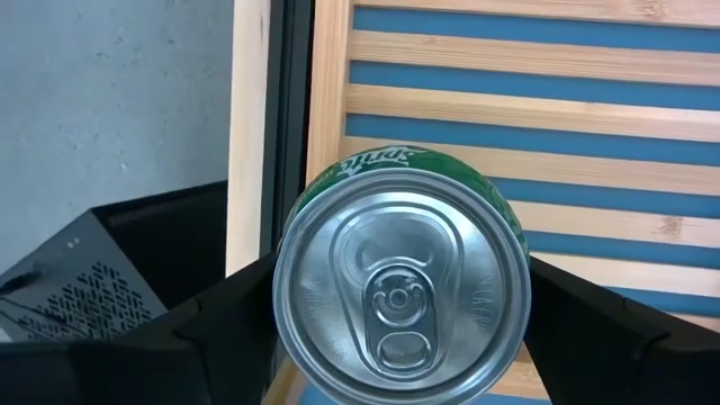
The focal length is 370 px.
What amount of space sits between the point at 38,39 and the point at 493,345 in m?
1.407

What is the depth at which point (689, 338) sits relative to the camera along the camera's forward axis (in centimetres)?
5.8

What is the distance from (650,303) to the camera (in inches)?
7.34

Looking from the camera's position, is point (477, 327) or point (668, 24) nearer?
point (477, 327)

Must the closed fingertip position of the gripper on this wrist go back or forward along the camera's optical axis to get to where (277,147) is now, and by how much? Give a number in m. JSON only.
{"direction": "forward", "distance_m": 0.068}

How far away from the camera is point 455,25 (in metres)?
0.170

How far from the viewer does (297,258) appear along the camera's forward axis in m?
0.082

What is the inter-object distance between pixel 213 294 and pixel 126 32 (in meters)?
1.203

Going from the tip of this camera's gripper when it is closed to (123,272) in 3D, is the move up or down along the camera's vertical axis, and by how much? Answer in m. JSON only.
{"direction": "down", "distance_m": 0.074}

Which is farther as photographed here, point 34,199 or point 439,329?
point 34,199

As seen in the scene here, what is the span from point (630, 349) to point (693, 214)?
6.49 inches

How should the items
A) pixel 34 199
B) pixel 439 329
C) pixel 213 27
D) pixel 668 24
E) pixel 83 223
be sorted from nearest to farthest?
pixel 439 329, pixel 668 24, pixel 83 223, pixel 213 27, pixel 34 199

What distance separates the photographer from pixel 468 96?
0.175 m

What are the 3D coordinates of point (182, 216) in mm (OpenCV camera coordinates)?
(-318, 20, 638)

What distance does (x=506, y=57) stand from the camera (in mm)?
169

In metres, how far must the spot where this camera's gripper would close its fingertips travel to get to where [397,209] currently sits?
0.036

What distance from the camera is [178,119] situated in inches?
40.05

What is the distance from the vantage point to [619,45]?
6.51 inches

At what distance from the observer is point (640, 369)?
0.196ft

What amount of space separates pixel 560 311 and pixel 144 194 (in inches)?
47.48

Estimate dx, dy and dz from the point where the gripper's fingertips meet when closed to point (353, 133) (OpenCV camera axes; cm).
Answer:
(-1.5, -5.5, 7.1)

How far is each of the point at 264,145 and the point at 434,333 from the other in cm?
12.8

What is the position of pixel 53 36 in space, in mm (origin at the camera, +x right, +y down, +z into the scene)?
(-863, -470, 1003)

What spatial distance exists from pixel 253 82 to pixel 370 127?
60 millimetres

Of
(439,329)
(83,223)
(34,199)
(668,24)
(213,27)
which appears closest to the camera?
(439,329)

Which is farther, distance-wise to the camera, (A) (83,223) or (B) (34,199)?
(B) (34,199)

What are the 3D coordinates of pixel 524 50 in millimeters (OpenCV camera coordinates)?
(75, -72, 168)
